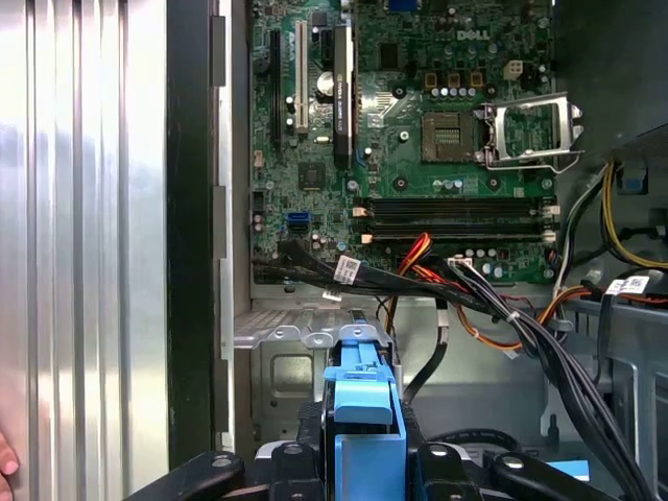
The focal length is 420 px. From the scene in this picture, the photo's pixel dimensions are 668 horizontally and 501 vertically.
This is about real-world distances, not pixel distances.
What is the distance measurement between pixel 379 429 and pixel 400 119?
0.876 feet

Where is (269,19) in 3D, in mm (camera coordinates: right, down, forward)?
(-51, -192, 335)

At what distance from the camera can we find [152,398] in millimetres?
347

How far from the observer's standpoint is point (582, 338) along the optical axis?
289mm

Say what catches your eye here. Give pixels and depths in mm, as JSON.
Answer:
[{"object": "silver cage", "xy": [288, 359], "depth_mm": 344}, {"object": "blue carrier", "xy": [361, 402], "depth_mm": 124}]

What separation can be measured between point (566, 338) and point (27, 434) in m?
0.442

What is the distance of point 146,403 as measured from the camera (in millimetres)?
347

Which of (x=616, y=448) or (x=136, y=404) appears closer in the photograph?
(x=616, y=448)

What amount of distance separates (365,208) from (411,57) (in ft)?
0.427

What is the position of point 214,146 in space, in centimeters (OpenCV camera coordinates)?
(-5.1, -4.7, 18.1)

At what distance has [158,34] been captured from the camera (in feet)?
1.160

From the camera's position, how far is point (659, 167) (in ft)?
1.109

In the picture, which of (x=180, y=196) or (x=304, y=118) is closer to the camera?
(x=180, y=196)

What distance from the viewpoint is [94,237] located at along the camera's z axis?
1.145ft

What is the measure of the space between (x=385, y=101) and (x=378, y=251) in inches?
4.76

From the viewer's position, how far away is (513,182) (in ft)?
1.091

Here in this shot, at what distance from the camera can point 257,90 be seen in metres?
0.335

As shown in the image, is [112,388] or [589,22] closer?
[589,22]
